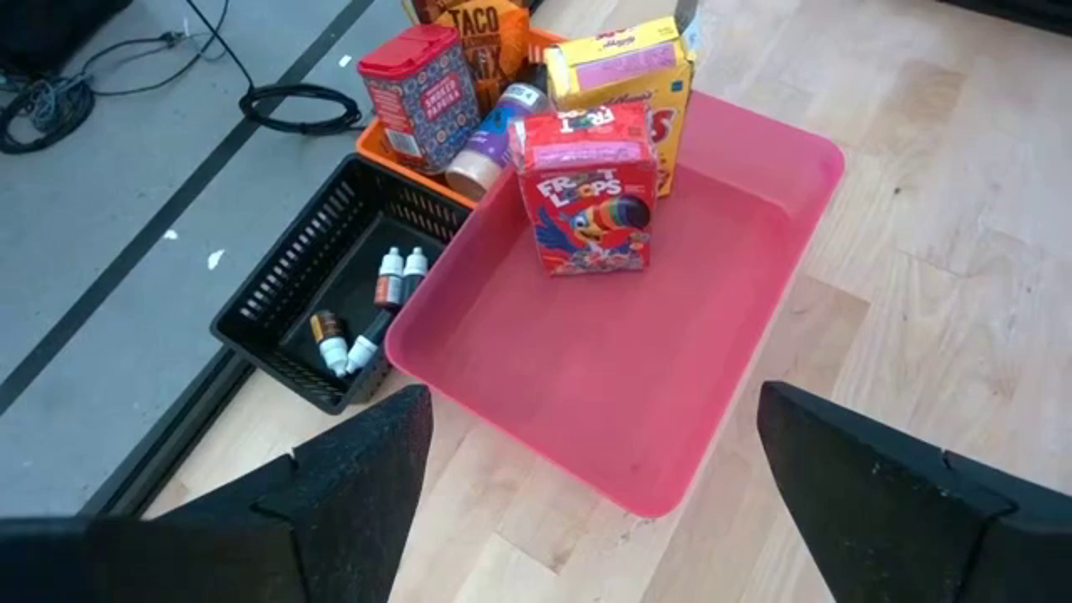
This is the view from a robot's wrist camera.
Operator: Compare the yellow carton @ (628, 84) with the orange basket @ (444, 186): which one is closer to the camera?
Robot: The yellow carton
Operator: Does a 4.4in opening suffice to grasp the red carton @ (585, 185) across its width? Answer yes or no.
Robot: Yes
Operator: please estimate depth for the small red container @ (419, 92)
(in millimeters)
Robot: 356mm
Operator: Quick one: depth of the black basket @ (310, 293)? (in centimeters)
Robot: 39.5cm
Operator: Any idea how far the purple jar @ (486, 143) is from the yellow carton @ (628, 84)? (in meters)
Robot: 0.119m
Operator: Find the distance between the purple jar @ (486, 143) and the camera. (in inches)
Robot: 14.8in
